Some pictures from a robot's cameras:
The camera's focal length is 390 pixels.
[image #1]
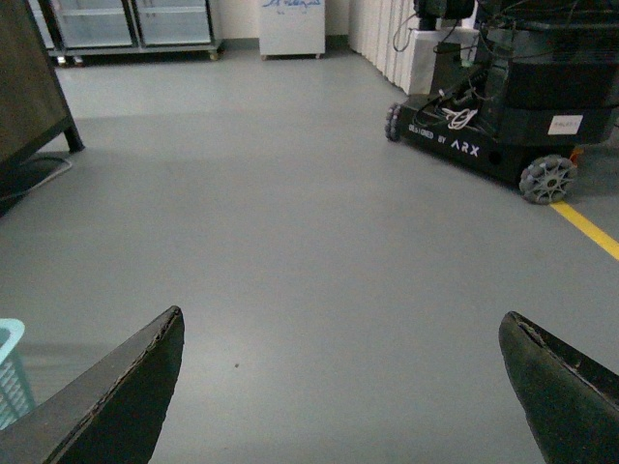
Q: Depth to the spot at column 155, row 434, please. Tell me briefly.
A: Roughly 8.6 cm.
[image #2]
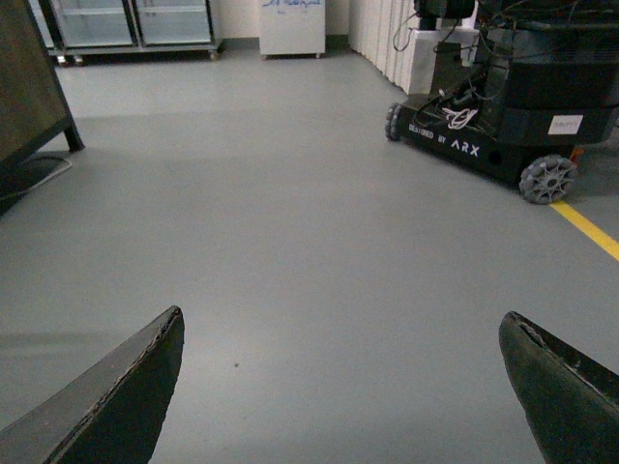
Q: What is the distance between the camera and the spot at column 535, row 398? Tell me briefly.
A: Looks like 8.5 cm.
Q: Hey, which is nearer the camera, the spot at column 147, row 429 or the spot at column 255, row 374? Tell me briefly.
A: Closer: the spot at column 147, row 429
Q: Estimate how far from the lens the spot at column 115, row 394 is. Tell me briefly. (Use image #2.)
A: Roughly 7.0 cm from the viewpoint.
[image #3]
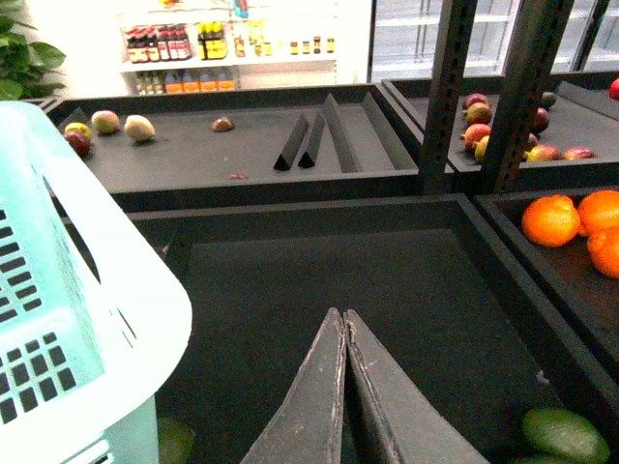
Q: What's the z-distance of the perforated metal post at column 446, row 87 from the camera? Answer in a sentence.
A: I'd estimate 68.3 cm.
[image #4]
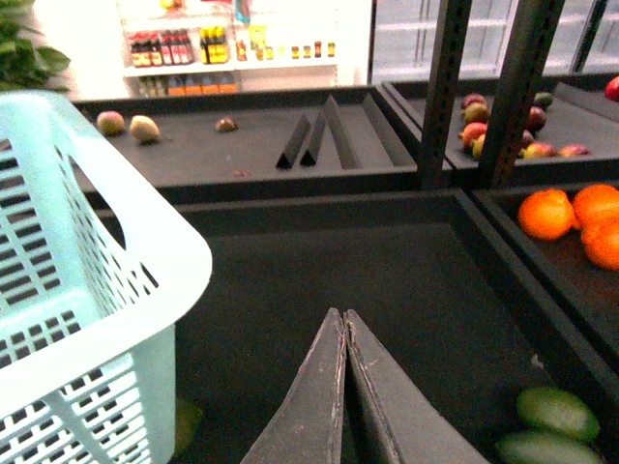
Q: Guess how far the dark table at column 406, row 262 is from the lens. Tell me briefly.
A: Approximately 73.8 cm.
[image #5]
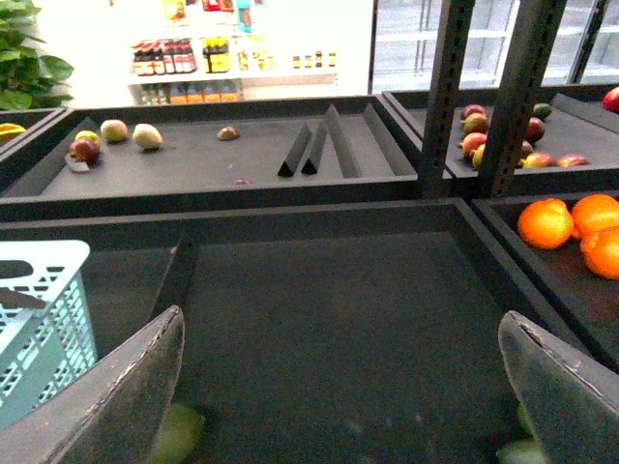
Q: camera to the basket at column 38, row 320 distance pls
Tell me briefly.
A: 37.9 cm, roughly.
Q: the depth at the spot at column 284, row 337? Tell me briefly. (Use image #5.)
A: Estimated at 61.1 cm.
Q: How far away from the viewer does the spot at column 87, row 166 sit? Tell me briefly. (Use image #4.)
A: Somewhere near 24.0 cm.
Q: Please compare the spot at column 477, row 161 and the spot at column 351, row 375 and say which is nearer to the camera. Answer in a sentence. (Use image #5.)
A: It's the spot at column 351, row 375.
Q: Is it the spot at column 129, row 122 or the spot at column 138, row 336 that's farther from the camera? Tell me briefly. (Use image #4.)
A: Probably the spot at column 129, row 122.
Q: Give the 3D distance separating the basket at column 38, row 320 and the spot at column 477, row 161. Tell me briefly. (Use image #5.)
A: Estimated: 103.2 cm.
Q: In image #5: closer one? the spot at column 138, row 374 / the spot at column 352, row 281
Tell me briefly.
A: Closer: the spot at column 138, row 374
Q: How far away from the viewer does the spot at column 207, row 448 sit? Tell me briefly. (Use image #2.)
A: 59.0 cm or so.
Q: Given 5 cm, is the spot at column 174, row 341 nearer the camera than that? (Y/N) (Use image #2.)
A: N
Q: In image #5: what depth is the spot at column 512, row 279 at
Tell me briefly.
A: 61.8 cm, roughly.
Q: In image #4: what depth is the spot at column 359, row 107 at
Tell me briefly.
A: Roughly 148.7 cm.
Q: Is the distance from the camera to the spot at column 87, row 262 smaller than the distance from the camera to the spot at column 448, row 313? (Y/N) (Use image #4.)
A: Y
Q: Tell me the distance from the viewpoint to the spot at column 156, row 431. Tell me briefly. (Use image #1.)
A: Roughly 8.7 cm from the viewpoint.
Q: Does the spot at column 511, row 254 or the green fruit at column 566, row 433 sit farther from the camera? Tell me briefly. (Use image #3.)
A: the spot at column 511, row 254
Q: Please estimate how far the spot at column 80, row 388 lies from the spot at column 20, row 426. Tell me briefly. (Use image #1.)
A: Around 1.0 cm, point to point.
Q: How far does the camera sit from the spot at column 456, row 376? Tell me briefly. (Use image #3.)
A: 53.5 cm.
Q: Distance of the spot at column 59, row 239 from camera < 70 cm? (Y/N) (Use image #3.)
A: Y
